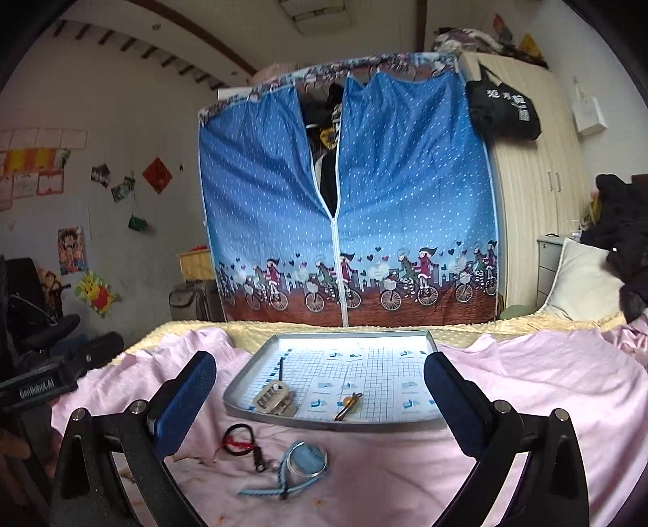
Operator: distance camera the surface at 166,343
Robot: around 25 inches
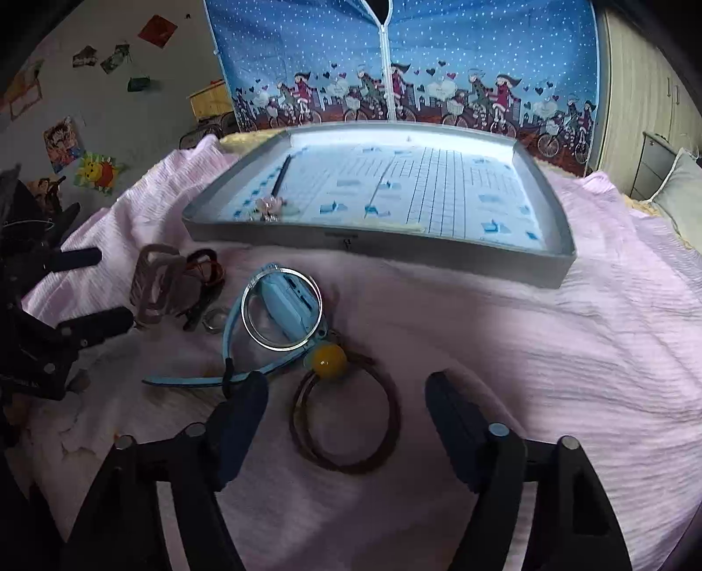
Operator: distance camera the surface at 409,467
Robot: around 4 inches
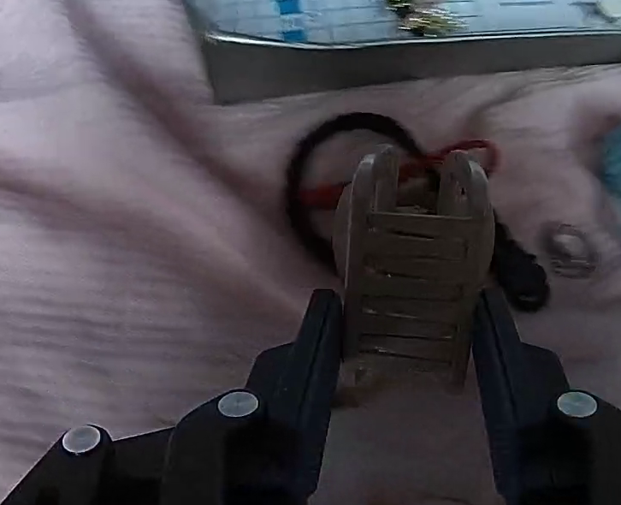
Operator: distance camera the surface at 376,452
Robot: around 5 inches
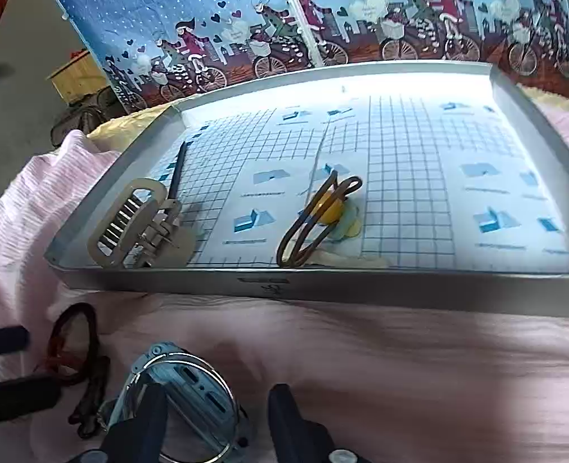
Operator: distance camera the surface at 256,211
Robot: around 9 inches
